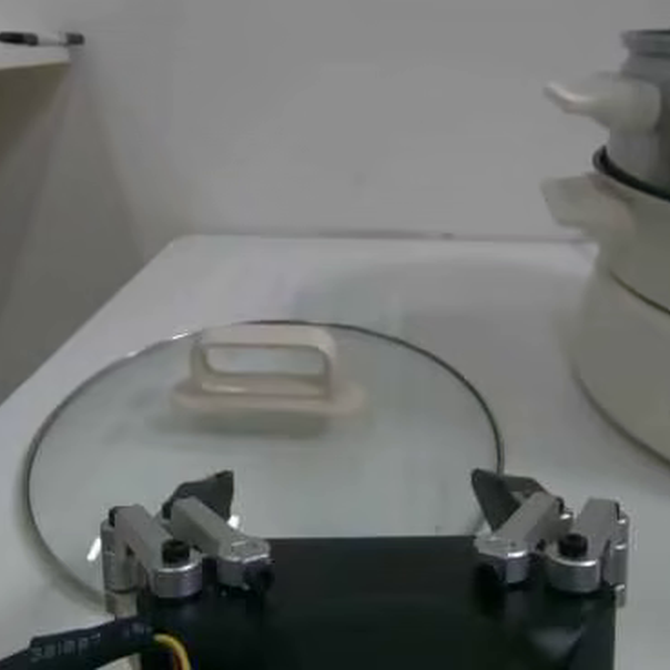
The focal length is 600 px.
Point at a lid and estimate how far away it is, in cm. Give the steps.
Position in the image: (345, 425)
Opposite edges: (25, 486), (485, 405)
Size in pixels = sqrt((485 - 25)^2 + (486 - 405)^2) = 467 px
True size ≈ 28.5 cm
Distance = focal length * true size / size in pixels = 600 * 28.5 / 467 = 36.6 cm
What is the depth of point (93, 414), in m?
0.396
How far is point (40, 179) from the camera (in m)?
0.712
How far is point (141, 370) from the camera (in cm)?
44.2
